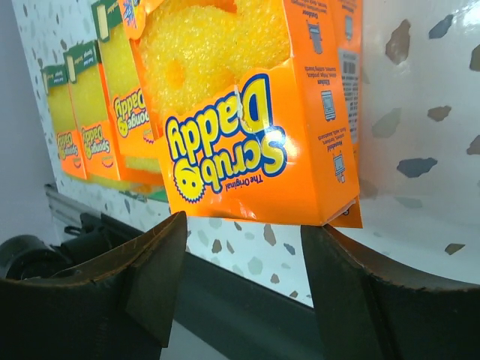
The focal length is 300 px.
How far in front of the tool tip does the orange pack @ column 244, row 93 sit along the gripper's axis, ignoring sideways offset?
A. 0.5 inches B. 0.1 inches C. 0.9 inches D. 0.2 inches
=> C
